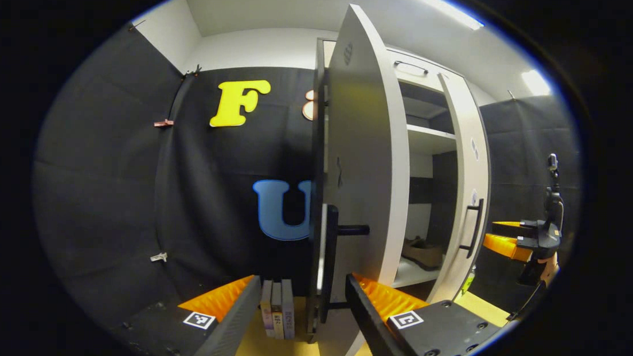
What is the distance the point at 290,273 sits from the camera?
90.5 centimetres

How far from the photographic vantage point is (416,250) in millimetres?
504

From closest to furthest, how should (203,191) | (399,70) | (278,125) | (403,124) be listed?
(403,124) → (399,70) → (203,191) → (278,125)

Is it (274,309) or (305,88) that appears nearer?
(274,309)

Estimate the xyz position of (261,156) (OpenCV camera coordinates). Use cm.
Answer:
(-27.7, -12.5, 89.0)

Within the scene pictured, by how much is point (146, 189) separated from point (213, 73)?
2.860 feet

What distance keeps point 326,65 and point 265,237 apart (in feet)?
2.94

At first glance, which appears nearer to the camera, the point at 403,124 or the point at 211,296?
the point at 211,296

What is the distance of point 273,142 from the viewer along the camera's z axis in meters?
0.91

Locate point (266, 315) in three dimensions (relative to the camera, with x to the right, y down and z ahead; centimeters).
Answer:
(-17.8, 57.3, 47.9)

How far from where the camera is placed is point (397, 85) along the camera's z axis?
0.13 m

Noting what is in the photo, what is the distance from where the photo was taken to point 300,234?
3.060 ft

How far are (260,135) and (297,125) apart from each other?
0.21 meters

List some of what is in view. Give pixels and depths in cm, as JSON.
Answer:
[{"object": "white shoe cabinet", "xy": [430, 137], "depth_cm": 47.1}, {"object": "brownish shoe", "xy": [422, 251], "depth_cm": 47.4}]

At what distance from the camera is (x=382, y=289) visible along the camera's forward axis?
99 millimetres

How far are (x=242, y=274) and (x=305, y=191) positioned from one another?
0.64m

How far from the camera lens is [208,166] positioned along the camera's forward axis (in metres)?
0.80

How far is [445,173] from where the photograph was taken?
2.039 feet
